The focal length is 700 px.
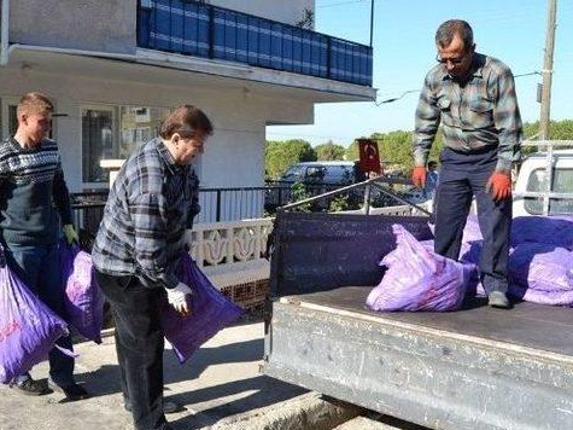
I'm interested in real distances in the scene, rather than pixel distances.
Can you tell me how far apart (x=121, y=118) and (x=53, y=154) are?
24.5 ft

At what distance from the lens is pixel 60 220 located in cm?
437

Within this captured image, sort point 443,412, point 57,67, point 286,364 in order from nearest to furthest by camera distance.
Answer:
point 443,412
point 286,364
point 57,67

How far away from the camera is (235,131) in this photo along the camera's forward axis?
1345 centimetres

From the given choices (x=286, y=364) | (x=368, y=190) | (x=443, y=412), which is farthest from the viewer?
(x=368, y=190)

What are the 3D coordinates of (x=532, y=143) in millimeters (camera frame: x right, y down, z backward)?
(2107, -615, -5986)

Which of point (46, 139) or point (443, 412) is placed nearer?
point (443, 412)

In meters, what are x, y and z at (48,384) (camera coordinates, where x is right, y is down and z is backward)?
(-1.47, 1.05, -4.34)

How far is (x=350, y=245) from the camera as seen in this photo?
14.1ft

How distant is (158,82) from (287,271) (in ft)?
27.4

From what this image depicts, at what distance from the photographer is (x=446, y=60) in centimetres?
403

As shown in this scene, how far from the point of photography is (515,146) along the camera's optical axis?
13.2 feet

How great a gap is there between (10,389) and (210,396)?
1.23 m

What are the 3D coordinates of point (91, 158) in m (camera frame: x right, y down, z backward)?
(-3.08, -0.88, -10.99)

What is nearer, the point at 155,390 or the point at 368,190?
the point at 155,390

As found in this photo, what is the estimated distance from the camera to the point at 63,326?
12.8 ft

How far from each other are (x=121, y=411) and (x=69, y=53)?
563cm

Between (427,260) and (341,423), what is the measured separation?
1347 millimetres

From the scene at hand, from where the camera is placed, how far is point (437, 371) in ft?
10.4

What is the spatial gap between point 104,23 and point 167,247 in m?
6.69

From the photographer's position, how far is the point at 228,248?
7.25 metres

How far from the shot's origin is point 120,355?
3.75 meters

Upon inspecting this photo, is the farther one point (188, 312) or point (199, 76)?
point (199, 76)
